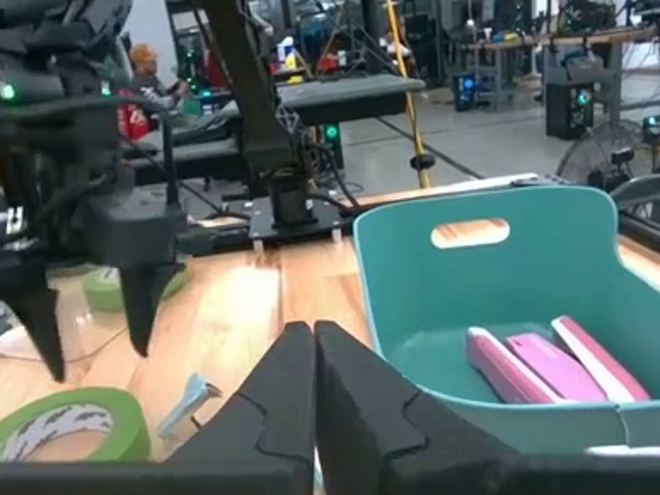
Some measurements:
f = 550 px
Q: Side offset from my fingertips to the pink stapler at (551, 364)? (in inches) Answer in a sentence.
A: To line the gripper up with the pink stapler at (551, 364), it needs to move 6.8 inches right.
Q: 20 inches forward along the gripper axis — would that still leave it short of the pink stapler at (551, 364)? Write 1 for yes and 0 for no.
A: 0
